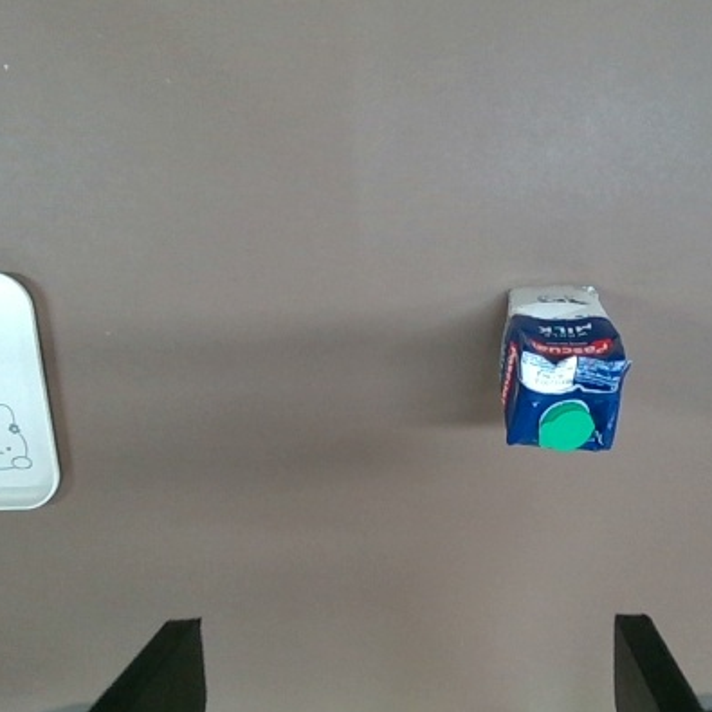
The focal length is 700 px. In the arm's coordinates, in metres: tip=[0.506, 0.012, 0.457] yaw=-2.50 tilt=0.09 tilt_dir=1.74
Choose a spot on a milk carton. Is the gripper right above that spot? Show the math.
Milk carton: at (559, 393)
Going straight down, the gripper lands at: (459, 337)
Gap right in the image ≈ 0.065 m
Gap up in the image ≈ -0.003 m
Image right, in the arm's axes = (cos(yaw), sin(yaw)) = (cos(-2.50), sin(-2.50)) = (-0.801, -0.598)
Image up, in the arm's axes = (-sin(yaw), cos(yaw)) = (0.598, -0.801)
Move = gap right · image right + gap up · image up = 0.065 · (-0.801, -0.598) + (-0.003) · (0.598, -0.801) = (-0.054, -0.036) m
New position = tip + move = (0.506, 0.012) + (-0.054, -0.036) = (0.452, -0.024) m
Length of the move = √((-0.054)² + (-0.036)²) = 0.065 m
Lined up (within 0.02 m)? 0.065 ≥ 0.02, so no
